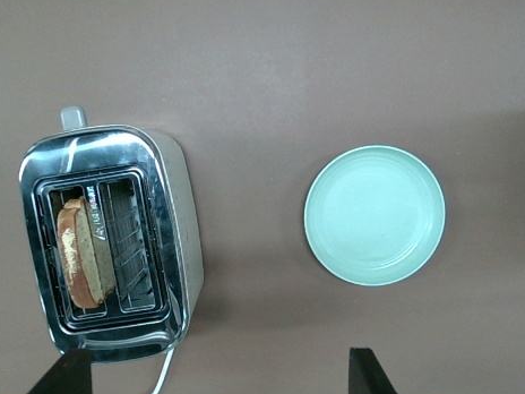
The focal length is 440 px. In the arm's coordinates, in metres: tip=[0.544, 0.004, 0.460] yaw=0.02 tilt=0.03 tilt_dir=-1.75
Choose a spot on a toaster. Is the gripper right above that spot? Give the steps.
Toaster: at (110, 243)
Where the gripper would land: (244, 196)
Gap right in the picture ~ -0.138 m
Gap up in the picture ~ -0.025 m
Picture right, in the arm's axes = (cos(yaw), sin(yaw)) = (cos(0.02), sin(0.02)) = (1.000, 0.020)
Picture up, in the arm's axes = (-sin(yaw), cos(yaw)) = (-0.020, 1.000)
Move = gap right * picture right + gap up * picture up = -0.138 * (1.000, 0.020) + (-0.025) * (-0.020, 1.000) = (-0.138, -0.028) m
Goal = tip + move = (0.544, 0.004) + (-0.138, -0.028) = (0.406, -0.024) m
Length of the move = sqrt((-0.138)**2 + (-0.028)**2) = 0.141 m
Lined up (within 0.02 m)? 0.141 >= 0.02, so no
